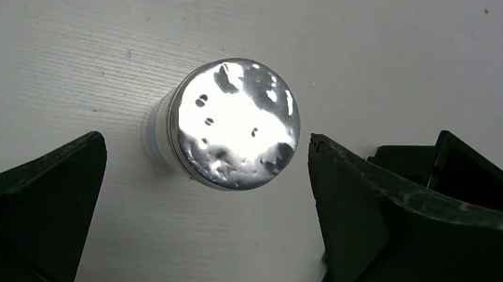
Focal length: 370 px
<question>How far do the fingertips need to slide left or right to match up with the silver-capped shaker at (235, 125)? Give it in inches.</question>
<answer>Right by 0.5 inches</answer>
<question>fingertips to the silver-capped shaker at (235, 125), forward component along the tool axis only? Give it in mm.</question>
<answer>7 millimetres</answer>
